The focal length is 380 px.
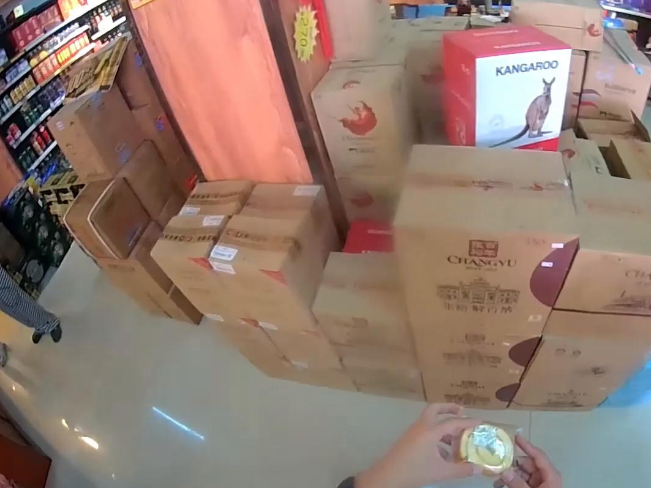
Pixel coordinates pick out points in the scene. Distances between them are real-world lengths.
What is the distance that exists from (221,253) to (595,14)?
4.460ft

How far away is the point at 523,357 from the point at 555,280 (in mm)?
405

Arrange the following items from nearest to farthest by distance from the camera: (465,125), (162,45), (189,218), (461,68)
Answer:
(461,68)
(465,125)
(162,45)
(189,218)

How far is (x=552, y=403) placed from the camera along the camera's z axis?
3.835 ft

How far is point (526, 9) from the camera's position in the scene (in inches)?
34.19

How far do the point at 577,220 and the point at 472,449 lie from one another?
1.547ft

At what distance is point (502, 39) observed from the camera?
70.3 cm

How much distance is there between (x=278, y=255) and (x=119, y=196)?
1182mm

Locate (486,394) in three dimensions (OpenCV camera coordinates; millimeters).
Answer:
(575, 565, 1218)

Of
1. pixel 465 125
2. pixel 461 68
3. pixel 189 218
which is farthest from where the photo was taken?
pixel 189 218

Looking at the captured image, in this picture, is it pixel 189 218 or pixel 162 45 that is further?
pixel 189 218

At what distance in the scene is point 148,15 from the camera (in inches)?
33.14

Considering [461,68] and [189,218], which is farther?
[189,218]

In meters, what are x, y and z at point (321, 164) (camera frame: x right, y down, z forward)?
(-0.015, -0.240, 1.136)

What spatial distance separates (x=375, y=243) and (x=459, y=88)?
68.8cm

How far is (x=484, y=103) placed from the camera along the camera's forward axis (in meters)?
0.741

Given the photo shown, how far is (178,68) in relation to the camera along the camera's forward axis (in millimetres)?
985

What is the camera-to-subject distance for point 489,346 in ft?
3.102

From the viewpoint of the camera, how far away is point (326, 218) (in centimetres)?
120.6

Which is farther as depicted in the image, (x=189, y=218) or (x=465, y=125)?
(x=189, y=218)

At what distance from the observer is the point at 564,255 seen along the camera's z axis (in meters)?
0.593

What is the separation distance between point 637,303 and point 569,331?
19.8cm

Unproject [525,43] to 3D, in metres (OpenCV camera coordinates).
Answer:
(0.439, -0.468, 0.683)
